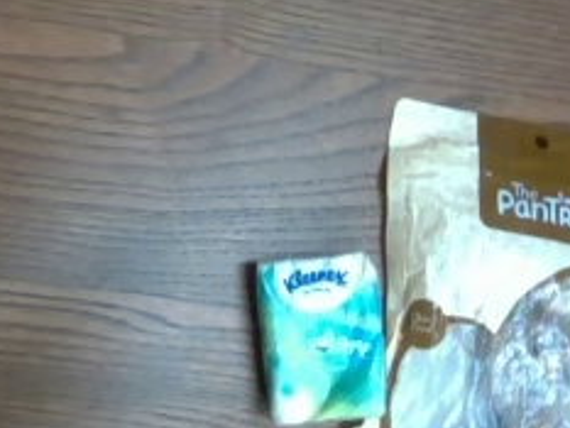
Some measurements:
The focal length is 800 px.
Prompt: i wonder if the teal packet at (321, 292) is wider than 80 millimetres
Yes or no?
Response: no

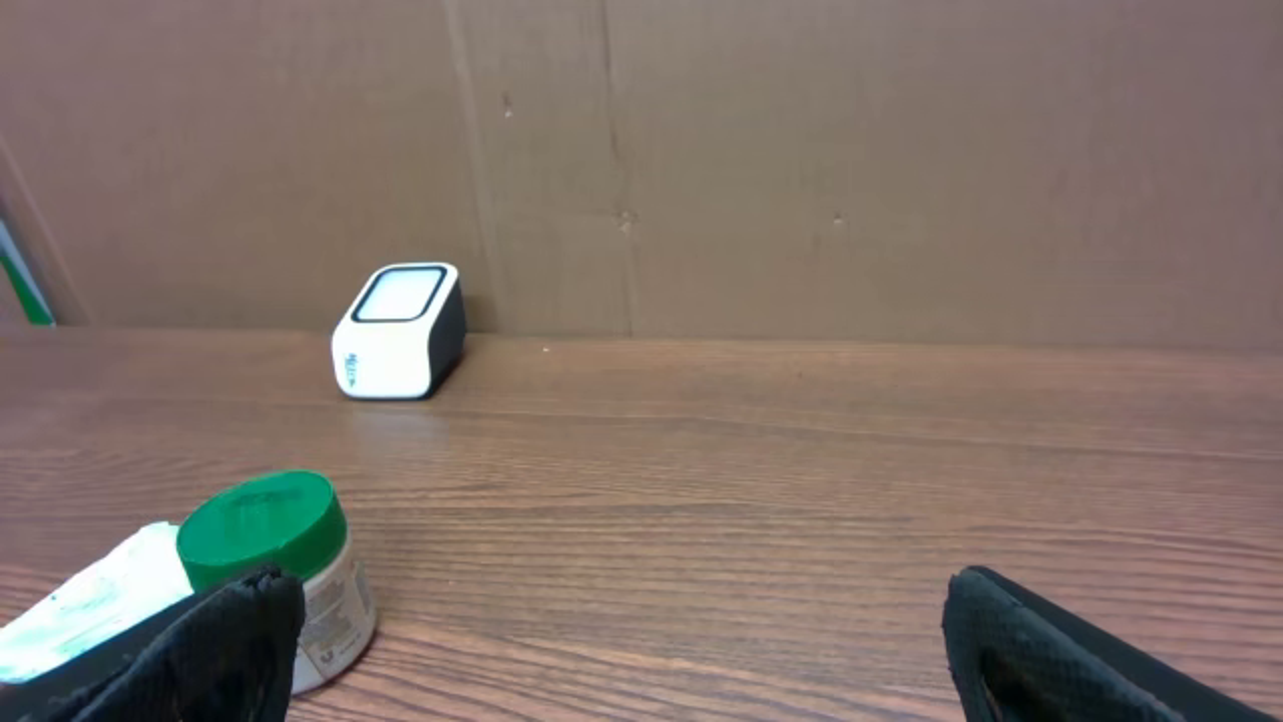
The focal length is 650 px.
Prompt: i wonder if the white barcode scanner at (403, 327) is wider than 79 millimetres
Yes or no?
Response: yes

